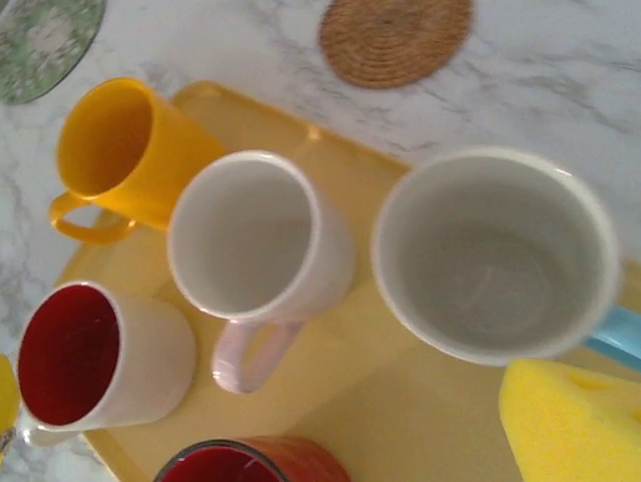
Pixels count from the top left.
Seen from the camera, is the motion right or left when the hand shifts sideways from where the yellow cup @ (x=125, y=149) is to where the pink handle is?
right
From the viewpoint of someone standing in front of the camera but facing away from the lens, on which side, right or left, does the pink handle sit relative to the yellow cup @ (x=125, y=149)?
right
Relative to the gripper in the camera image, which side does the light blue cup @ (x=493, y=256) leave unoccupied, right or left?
left
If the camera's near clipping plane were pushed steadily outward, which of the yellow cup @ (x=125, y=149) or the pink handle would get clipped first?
the pink handle
